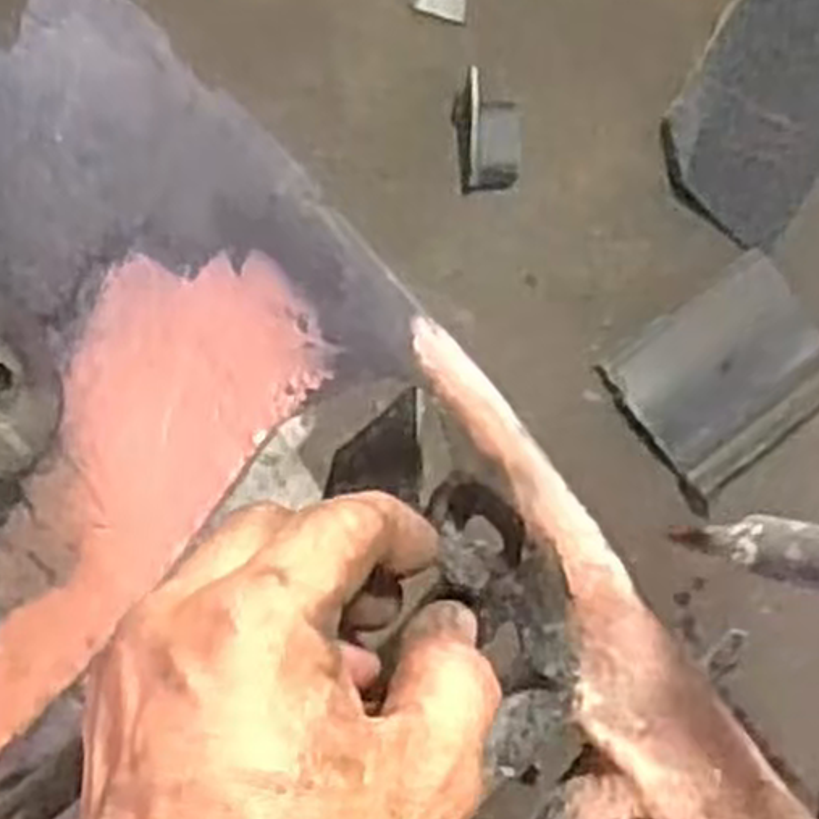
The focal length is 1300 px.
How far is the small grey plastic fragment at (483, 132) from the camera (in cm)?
49.3
